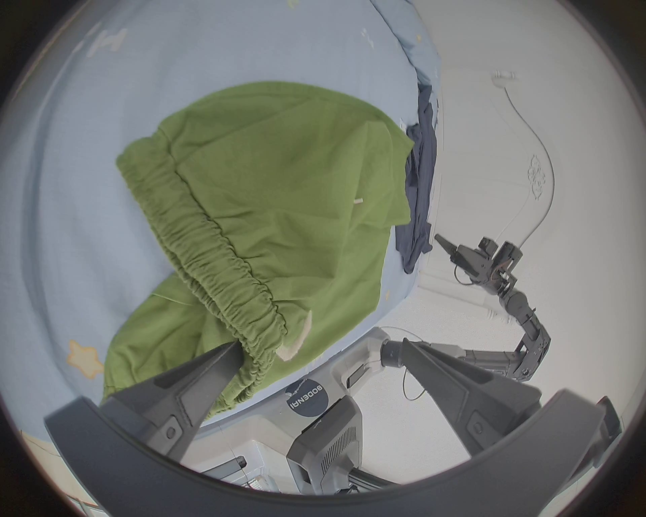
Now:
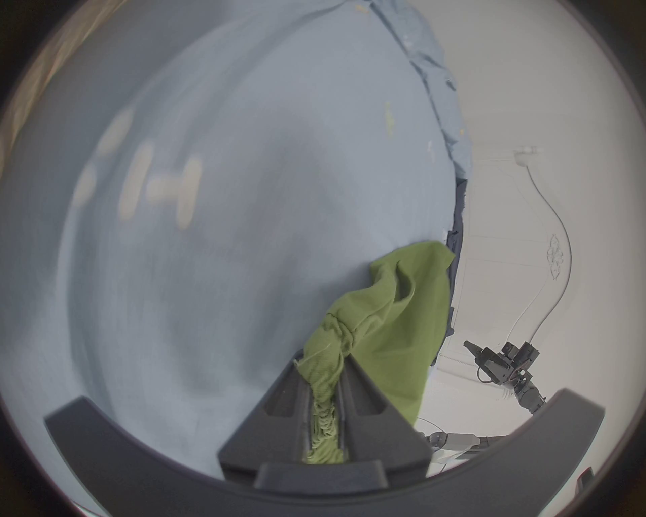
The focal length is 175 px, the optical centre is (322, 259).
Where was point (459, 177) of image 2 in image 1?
[422, 83]
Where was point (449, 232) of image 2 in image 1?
[409, 126]
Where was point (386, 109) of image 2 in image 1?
out of view
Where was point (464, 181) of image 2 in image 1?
[428, 87]
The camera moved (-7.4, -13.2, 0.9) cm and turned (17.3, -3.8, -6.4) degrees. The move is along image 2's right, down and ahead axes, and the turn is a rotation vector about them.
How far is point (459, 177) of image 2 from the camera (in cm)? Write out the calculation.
Match in image 1: (422, 83)
Lens distortion: too large to triangulate
Depth by eye ≈ 57.3 cm
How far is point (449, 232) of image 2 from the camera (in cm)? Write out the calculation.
Match in image 1: (409, 126)
Lens distortion: too large to triangulate
Depth by eye ≈ 45.0 cm
